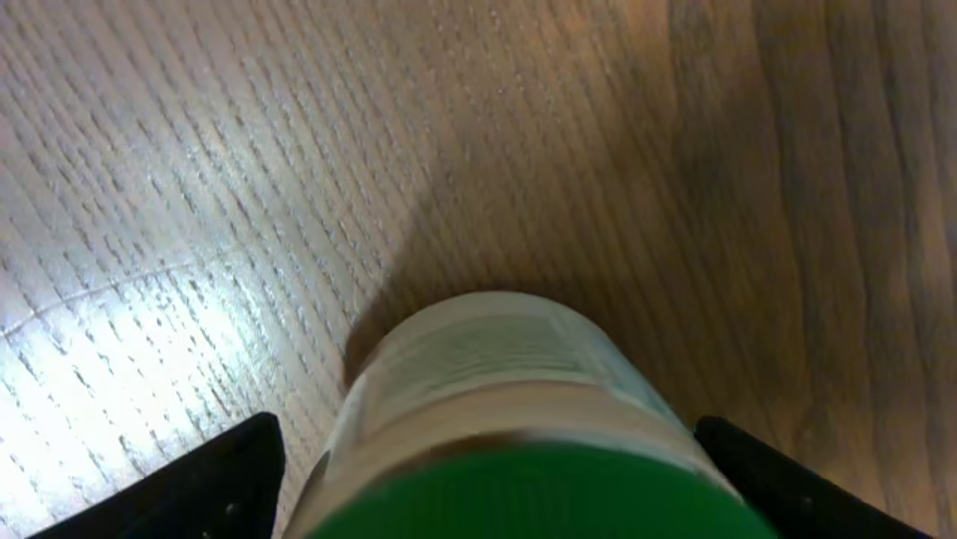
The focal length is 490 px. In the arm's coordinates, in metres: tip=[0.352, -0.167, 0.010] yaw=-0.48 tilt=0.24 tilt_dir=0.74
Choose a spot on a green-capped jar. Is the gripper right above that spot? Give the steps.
Green-capped jar: at (494, 352)
Going straight down, the gripper lands at: (470, 391)
Offset right in the picture: about 0.003 m
Offset up in the picture: about 0.023 m
Picture right, in the arm's axes = (cos(yaw), sin(yaw)) = (cos(-0.48), sin(-0.48)) = (0.887, -0.462)
Picture up, in the arm's axes = (-sin(yaw), cos(yaw)) = (0.462, 0.887)
Move = offset right * picture right + offset up * picture up = 0.003 * (0.887, -0.462) + 0.023 * (0.462, 0.887) = (0.013, 0.019) m
Goal = tip + move = (0.352, -0.167) + (0.013, 0.019) = (0.365, -0.148) m
Distance to move = sqrt(0.013^2 + 0.019^2) = 0.023 m
Lined up (within 0.02 m)? 0.023 >= 0.02, so no
